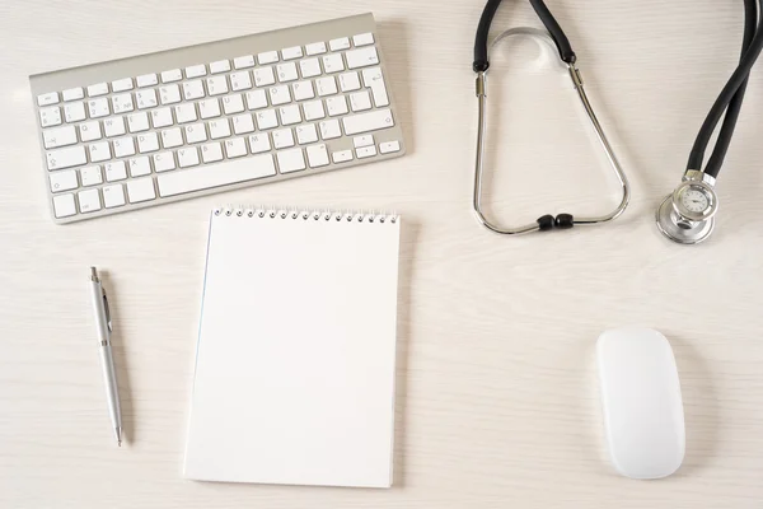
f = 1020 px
Measure the width of the white computer mouse at (641, 402) from the image. In cm, please. Number only.
5.7
Measure the width of the spiral notepad at (296, 350) from the image. In cm, please. Number only.
14.7
I'd like the real length of the white keyboard at (215, 118), please. In cm, please. Number only.
29.0
how far apart the silver pen at (106, 353) and the white computer mouse at (641, 402)
In cm, please. Number only.
40.0
wondering how long the silver pen at (106, 353) is
In cm, please. Number only.
13.7
Give an estimate of the overall length of the space bar key at (215, 174). In cm, please. Number only.
9.4
How long is the white computer mouse at (641, 402) physically in cm? Number only.
11.1
